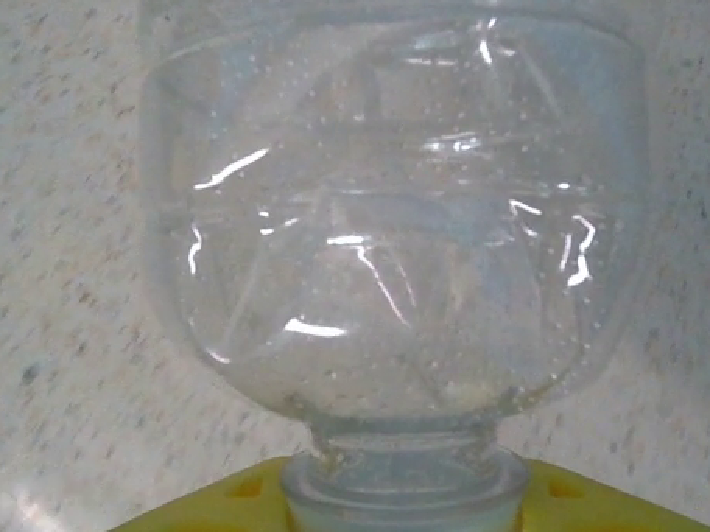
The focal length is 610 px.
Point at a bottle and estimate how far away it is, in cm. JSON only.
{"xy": [450, 151], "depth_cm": 22.3}
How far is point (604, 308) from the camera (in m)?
0.208
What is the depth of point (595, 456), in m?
0.201
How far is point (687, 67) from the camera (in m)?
0.221
